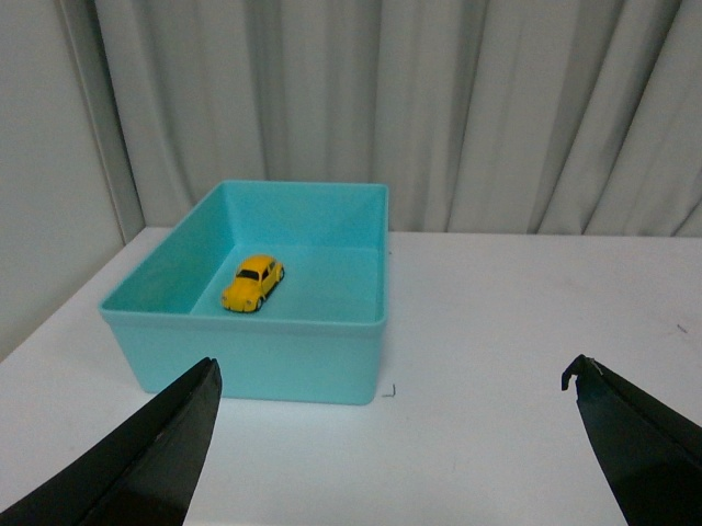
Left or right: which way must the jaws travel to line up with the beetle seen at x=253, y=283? Left
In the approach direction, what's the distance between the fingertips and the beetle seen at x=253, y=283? 358 mm
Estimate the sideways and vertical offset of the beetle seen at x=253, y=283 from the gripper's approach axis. 121 mm to the left, 200 mm down
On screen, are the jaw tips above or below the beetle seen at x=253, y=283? Below
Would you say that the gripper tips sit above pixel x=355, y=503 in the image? Yes
